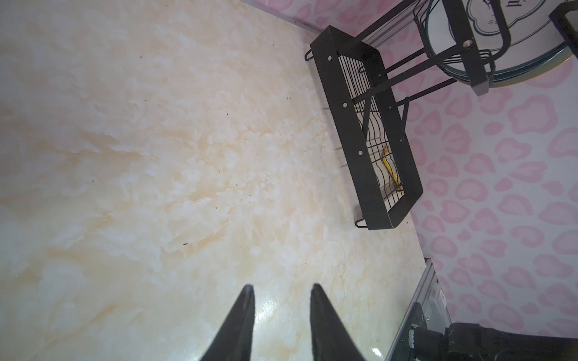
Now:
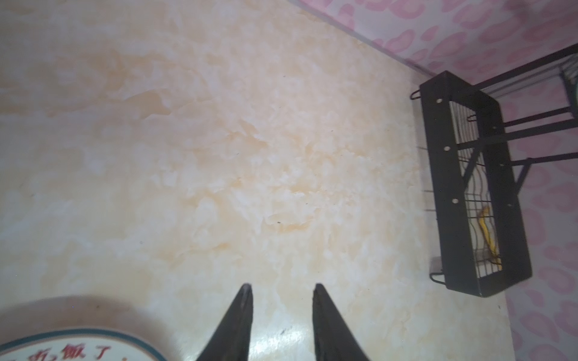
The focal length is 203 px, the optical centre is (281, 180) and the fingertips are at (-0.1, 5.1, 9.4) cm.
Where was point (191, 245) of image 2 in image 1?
[48, 337]
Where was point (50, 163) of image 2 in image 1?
out of view
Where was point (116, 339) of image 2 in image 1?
out of view
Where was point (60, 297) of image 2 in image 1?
out of view
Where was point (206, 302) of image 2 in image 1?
out of view
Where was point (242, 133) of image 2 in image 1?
[91, 150]
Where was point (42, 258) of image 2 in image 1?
out of view
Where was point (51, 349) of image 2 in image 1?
out of view
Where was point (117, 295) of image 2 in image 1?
out of view
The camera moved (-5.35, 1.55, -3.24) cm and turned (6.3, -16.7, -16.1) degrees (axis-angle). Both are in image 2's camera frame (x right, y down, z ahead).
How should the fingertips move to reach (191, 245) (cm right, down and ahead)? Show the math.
Same point in image 1: (48, 337)
Lens distortion: small
Corrected for the turn = (48, 337) rotated by (-6.3, 16.7, 16.1) degrees = (116, 276)
Parallax in x = 116 - 191 = -75 px
Pixels from centre = 116 - 281 = -165 px
Depth = (focal length × move right - pixels from centre × move ahead) / parallax = (203 × (-5.35) - (-165) × (-3.24)) / (-75) = (-1086.05 - 534.6) / (-75) = -1620.65 / (-75) = 21.6 cm
Right of the camera ≈ -9.6 cm
Down from the camera ≈ 6.5 cm
Offset = (right, down, depth) - fingertips = (-9.6, 6.5, 21.6) - (-0.1, 5.1, 9.4) = (-9.5, 1.4, 12.2) cm
Would the fingertips close on that exact spot? no
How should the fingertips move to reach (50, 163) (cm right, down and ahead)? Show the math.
Same point in image 1: out of view, so can't triangulate
Depth by eye ≈ 18.1 cm
Right of the camera ≈ -20.7 cm
Down from the camera ≈ -1.4 cm
Offset = (right, down, depth) - fingertips = (-20.7, -1.4, 18.1) - (-0.1, 5.1, 9.4) = (-20.6, -6.5, 8.7) cm
Would the fingertips close on that exact spot? no
